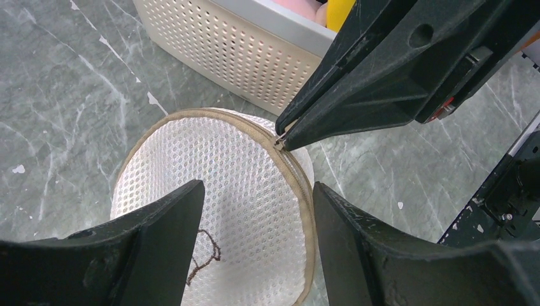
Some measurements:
Check whether the laundry bag @ (223, 166) lies right of the TCP. (yes/no)
=> no
What's the distance between the gripper's fingertips and the perforated cream basket @ (255, 57)?
=> 192 millimetres
How far in the gripper's pointing direction does the laundry bag @ (223, 166) lie beyond the fingertips?
=> 21 millimetres
